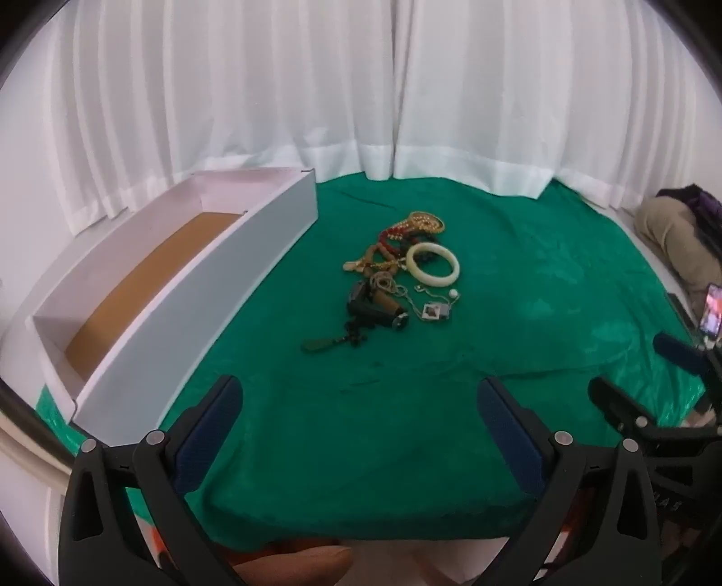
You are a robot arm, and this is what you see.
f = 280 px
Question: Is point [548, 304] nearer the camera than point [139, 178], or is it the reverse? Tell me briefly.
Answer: Comparing how far point [548, 304] and point [139, 178] are from the camera, the nearer is point [548, 304].

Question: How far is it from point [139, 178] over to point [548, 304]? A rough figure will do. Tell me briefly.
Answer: Point [139, 178] and point [548, 304] are 42 inches apart.

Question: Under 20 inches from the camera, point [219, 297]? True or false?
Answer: True.

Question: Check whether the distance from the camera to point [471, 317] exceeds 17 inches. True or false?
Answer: False.

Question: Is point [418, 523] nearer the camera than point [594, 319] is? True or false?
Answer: True.

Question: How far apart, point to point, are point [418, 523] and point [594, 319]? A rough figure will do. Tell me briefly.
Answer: In the real scene, point [418, 523] and point [594, 319] are separated by 14 inches, point to point.

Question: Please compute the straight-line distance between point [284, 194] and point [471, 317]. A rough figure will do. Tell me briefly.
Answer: As the crow flies, point [284, 194] to point [471, 317] is 11 inches.

